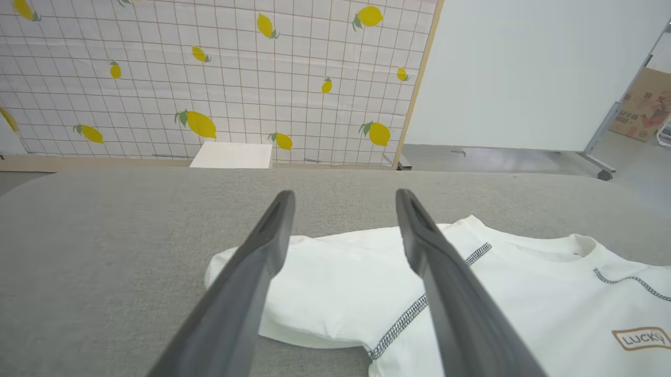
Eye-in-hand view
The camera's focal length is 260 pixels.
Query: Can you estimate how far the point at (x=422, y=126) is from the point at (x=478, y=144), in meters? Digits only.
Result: 0.328
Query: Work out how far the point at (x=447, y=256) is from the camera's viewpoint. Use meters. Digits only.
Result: 0.074
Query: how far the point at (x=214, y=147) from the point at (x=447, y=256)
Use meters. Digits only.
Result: 0.882
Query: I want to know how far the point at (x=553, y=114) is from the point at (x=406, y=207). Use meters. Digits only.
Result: 1.483
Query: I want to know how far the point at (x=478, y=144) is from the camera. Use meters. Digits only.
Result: 1.216
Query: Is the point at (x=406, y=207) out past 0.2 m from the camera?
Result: no
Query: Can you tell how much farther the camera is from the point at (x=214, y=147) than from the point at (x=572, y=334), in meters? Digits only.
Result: 0.622
